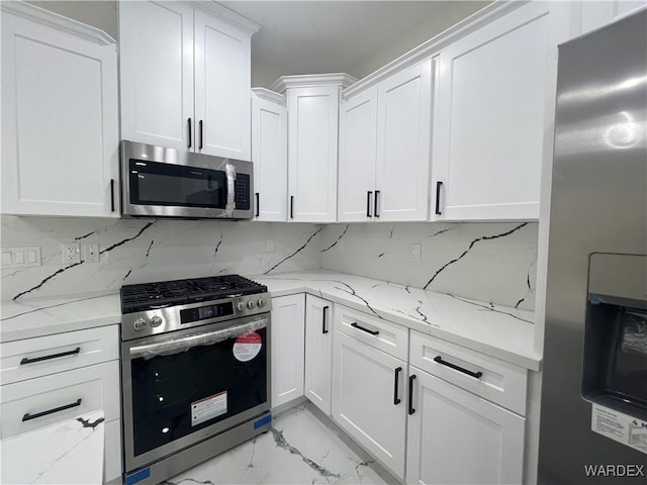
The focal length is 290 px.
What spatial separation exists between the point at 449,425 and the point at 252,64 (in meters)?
2.82

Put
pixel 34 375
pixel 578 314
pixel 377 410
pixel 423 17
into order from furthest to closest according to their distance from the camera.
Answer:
pixel 423 17 > pixel 377 410 > pixel 34 375 > pixel 578 314

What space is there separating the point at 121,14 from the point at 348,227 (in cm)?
197

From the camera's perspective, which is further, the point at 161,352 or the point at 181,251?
the point at 181,251

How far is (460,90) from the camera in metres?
1.40

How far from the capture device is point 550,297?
2.80ft

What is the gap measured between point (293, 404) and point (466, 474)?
1.28m

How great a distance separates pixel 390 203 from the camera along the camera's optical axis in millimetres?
1792

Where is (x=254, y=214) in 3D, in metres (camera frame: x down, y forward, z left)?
(-0.20, 2.05, 0.49)

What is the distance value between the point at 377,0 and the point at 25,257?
252cm

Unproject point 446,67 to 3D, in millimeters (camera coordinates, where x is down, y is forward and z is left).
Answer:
(-886, 1457, -621)

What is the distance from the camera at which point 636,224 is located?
0.68 metres

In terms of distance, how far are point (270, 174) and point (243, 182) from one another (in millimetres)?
263

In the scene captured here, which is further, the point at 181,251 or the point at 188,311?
the point at 181,251

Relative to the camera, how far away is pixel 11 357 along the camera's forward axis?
115 cm

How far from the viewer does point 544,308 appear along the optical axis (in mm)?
898

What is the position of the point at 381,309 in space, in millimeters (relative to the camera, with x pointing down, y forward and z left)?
(342, 1469, -296)

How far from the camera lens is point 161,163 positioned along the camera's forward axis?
1.62m

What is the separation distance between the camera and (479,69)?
1.33 m

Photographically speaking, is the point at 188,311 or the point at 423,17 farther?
the point at 423,17

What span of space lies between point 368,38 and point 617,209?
2064 millimetres

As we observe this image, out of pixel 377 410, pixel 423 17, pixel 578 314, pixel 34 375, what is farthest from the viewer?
pixel 423 17

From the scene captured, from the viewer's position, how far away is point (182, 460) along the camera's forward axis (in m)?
1.56
